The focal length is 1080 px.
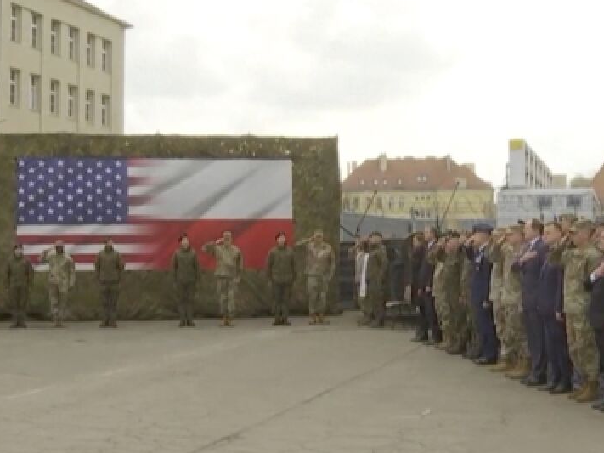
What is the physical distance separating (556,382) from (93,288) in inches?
501

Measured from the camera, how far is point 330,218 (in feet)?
75.8

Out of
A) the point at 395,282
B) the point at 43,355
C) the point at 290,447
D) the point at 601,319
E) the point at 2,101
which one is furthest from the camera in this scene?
the point at 2,101

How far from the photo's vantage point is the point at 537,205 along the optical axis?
4069cm

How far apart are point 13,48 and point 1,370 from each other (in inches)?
1596

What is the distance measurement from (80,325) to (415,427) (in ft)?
43.6

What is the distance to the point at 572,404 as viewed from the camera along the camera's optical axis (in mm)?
10586

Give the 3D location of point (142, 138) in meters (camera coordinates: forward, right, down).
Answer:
(22.86, -3.34, -1.85)

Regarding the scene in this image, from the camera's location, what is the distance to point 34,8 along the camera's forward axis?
53460 mm

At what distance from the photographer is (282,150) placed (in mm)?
23234

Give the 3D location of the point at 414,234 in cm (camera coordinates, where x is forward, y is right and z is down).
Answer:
(1853, 192, 15)

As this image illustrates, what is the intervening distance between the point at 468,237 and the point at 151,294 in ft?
29.9

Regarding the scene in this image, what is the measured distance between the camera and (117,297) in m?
21.9

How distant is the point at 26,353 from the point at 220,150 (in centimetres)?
817

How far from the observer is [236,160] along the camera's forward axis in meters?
23.1

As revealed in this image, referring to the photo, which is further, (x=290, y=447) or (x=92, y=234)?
(x=92, y=234)

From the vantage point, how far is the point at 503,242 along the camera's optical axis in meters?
13.4

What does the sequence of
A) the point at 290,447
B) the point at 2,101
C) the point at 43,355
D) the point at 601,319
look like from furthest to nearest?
the point at 2,101, the point at 43,355, the point at 601,319, the point at 290,447

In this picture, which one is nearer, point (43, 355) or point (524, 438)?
point (524, 438)

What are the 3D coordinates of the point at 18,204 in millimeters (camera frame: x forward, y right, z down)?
(22489, -5792, -456)

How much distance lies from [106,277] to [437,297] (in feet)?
24.8

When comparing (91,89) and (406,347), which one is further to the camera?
(91,89)

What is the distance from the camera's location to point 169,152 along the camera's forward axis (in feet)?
75.3
